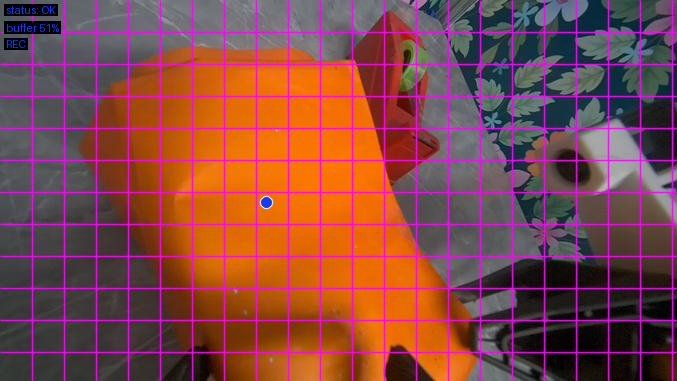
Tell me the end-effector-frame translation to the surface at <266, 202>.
13 millimetres to the left, 45 millimetres up, 35 millimetres forward

